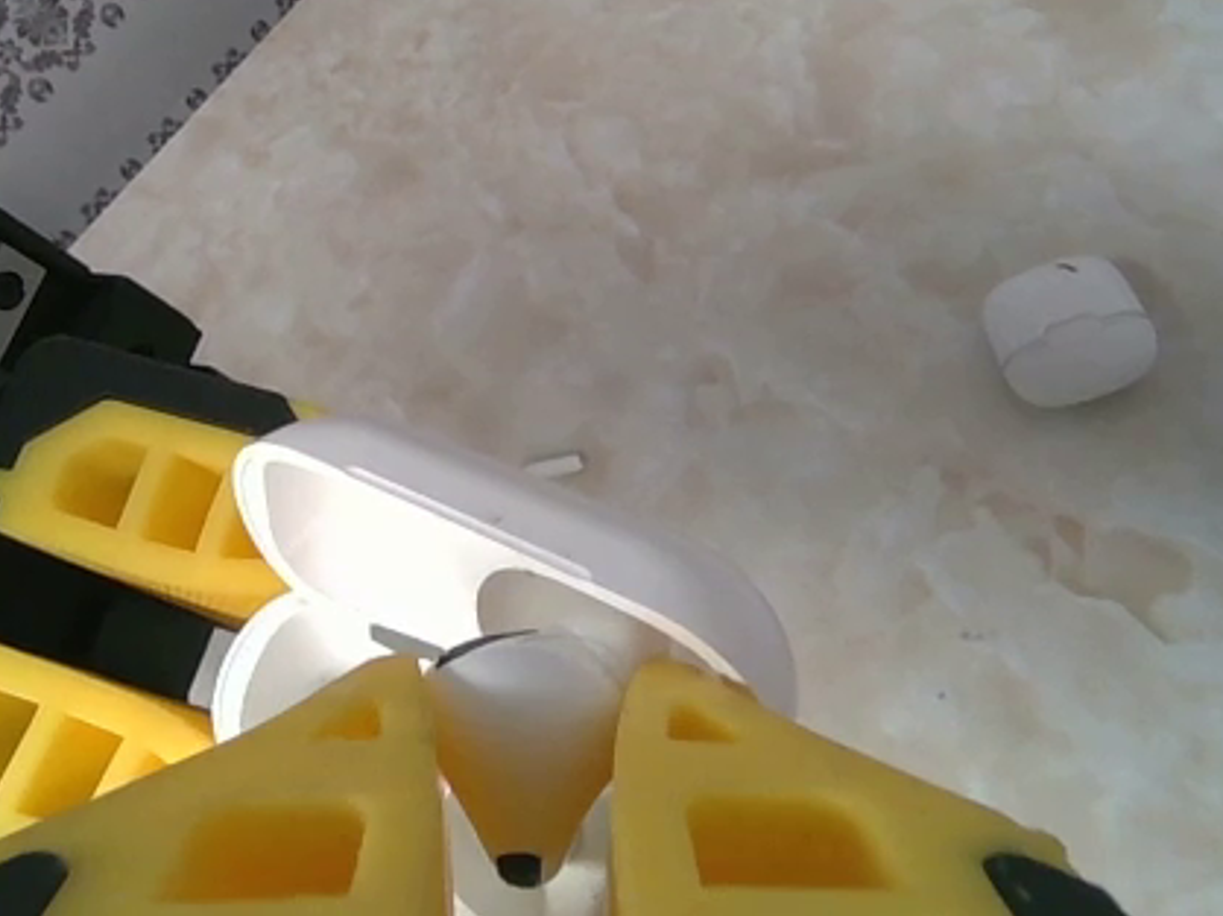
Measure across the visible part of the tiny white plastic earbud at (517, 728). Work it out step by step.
Actual size: about 1.7 cm
Edges: (483, 842), (548, 626)
Apparent size = sqrt((548 - 483)^2 + (842 - 626)^2) = 226 px
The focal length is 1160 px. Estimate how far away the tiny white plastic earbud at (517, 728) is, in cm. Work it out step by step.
Depth = focal length * actual size / apparent size = 1160 * 1.7 / 226 = 8.7 cm
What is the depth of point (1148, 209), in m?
0.386
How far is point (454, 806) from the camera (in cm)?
9.5
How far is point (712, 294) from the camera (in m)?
0.443
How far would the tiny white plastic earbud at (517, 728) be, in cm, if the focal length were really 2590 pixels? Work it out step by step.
Depth = focal length * actual size / apparent size = 2590 * 1.7 / 226 = 19.5 cm
